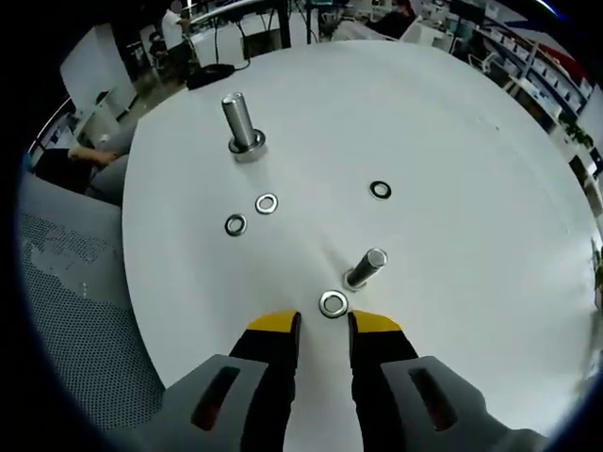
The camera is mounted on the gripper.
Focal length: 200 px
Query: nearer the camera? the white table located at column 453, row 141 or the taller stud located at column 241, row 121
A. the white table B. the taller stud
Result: B.
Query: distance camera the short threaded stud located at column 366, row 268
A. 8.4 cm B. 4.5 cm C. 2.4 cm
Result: A.
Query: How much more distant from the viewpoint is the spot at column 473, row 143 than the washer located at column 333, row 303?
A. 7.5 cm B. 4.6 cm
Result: A.
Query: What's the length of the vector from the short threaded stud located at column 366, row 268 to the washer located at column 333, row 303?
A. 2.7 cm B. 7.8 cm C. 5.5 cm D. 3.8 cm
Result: C.
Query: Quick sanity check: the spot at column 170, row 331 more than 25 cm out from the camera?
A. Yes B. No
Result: B.
